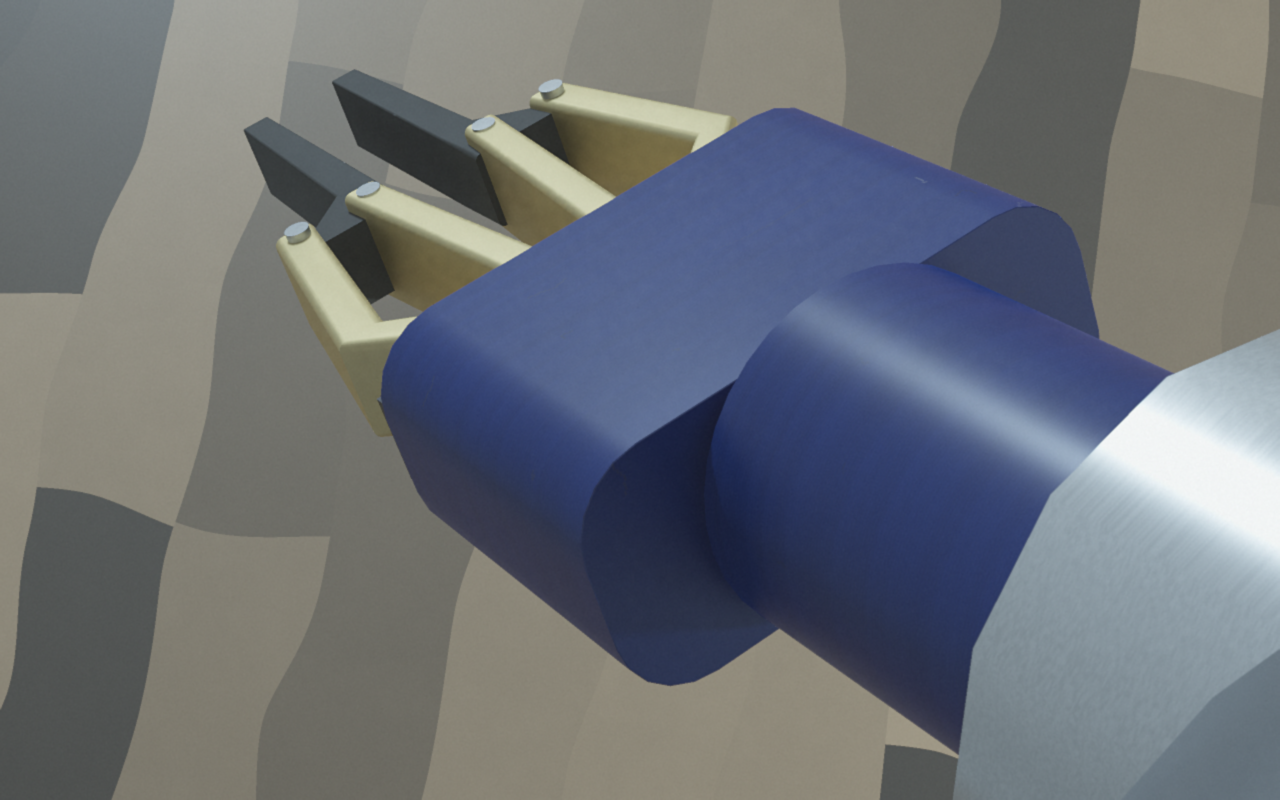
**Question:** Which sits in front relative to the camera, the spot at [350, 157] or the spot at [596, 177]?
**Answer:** the spot at [596, 177]

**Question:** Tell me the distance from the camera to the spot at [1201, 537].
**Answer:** approx. 0.243 metres

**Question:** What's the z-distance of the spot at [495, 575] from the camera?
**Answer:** approx. 0.839 metres

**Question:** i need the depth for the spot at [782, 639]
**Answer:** approx. 0.834 metres

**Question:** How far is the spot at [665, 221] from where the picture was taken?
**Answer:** approx. 0.368 metres

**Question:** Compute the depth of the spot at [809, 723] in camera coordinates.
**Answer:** approx. 0.826 metres

